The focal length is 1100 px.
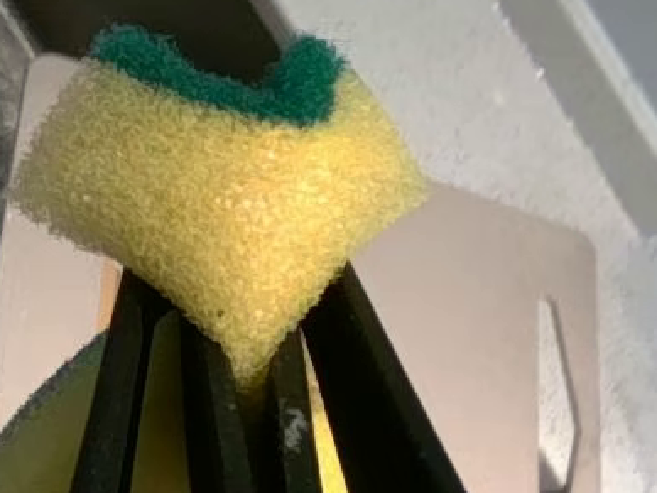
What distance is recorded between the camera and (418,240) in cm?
62.9

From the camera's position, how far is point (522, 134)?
28.01 inches

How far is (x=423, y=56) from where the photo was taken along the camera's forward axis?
0.676 m

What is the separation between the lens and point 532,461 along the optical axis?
2.093 feet

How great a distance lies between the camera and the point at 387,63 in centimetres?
65.8

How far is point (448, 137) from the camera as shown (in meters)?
0.671

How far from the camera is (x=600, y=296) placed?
2.338 ft

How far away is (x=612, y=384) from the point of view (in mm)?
696
